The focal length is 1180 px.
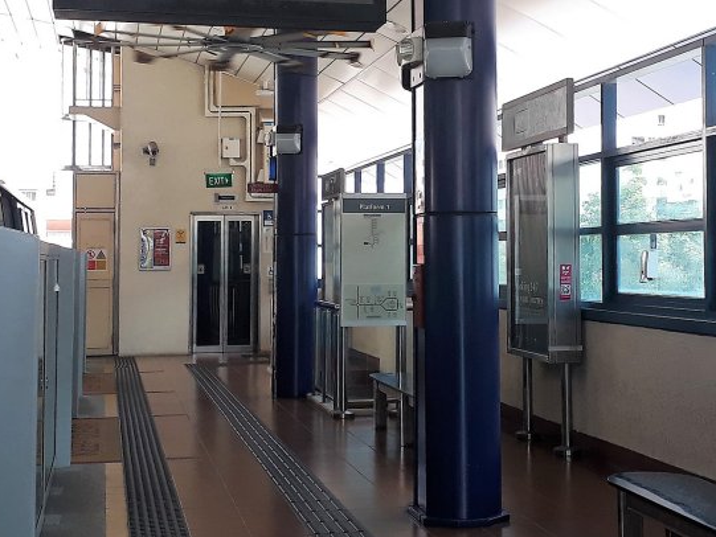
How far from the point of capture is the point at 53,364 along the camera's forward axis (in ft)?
17.4

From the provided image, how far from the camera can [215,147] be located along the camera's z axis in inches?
675

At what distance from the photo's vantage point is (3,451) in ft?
9.42

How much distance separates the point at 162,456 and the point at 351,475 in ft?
4.75

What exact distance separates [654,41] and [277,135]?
470cm

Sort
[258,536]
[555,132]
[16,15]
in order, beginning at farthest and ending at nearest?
[16,15] → [555,132] → [258,536]

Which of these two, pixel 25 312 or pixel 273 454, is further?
pixel 273 454

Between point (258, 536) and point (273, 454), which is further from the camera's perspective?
point (273, 454)

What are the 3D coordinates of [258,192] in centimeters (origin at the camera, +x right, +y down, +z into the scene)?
(-114, -89, 1366)

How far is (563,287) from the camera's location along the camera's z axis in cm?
766

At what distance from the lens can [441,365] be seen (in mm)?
5776

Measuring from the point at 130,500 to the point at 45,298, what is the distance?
233 centimetres

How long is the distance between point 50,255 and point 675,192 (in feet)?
12.0

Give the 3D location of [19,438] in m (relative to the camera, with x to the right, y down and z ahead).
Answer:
(-0.81, 0.40, 2.89)

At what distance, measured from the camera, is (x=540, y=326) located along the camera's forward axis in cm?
775

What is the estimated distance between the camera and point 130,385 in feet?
41.9

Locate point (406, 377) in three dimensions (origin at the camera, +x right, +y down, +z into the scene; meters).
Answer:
(0.37, 0.81, 8.89)

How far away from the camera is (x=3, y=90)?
19.7 m

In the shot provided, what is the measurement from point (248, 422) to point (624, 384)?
368 cm

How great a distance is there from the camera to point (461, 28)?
18.4ft

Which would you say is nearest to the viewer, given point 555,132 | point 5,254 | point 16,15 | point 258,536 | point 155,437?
point 5,254

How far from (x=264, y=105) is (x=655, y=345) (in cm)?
1136
